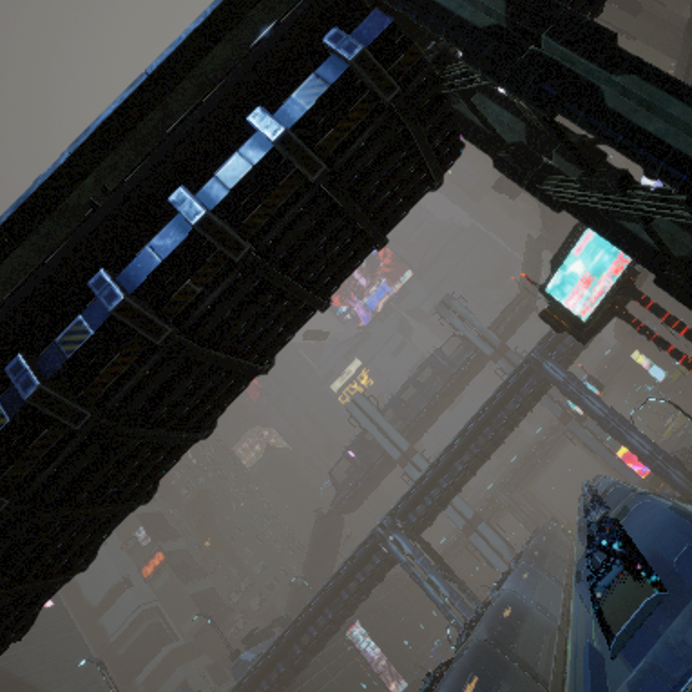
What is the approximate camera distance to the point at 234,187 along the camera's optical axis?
6979mm

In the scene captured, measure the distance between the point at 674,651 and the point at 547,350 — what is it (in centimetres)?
2769

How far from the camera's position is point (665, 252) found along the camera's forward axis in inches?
265

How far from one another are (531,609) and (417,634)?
39.4 metres

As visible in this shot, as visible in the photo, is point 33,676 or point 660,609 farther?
point 33,676

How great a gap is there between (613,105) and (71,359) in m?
6.66

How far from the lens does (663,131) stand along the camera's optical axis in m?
5.11

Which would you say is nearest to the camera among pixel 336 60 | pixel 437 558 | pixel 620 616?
pixel 620 616

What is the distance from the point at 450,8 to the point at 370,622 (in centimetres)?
5781

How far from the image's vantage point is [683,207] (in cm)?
530

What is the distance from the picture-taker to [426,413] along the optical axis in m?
61.3

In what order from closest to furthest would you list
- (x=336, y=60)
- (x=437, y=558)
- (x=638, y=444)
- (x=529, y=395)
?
(x=336, y=60) → (x=638, y=444) → (x=529, y=395) → (x=437, y=558)

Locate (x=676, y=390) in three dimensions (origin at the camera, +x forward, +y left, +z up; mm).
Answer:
(68212, -41551, -5458)

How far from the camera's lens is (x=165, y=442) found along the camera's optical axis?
8.90 m

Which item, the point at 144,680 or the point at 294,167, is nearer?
the point at 294,167

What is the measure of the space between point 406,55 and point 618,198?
3.12 metres

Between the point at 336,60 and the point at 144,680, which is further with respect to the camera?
the point at 144,680

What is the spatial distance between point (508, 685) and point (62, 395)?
16.0 meters

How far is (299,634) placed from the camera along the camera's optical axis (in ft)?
120

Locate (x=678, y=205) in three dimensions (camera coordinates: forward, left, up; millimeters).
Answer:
(5383, -3421, 1445)

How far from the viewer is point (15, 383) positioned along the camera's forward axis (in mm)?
7343

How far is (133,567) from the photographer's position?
244 feet

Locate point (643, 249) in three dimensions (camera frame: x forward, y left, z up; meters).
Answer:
(7.40, -4.14, 1.35)
